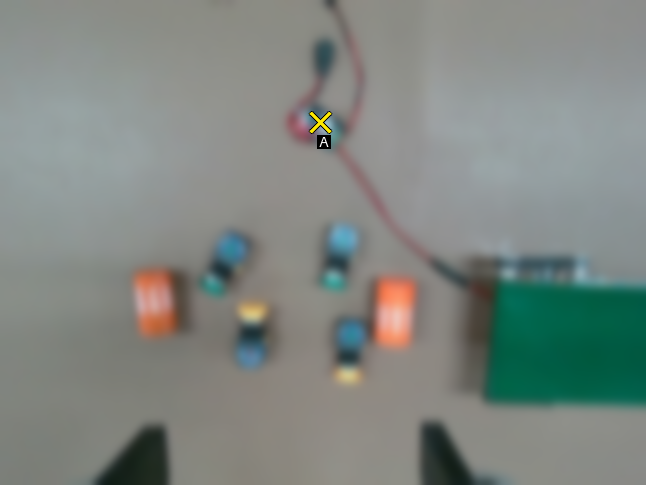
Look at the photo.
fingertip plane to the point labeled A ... 380 millimetres
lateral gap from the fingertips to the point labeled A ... 6 millimetres to the right
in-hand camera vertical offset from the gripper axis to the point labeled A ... 211 millimetres up
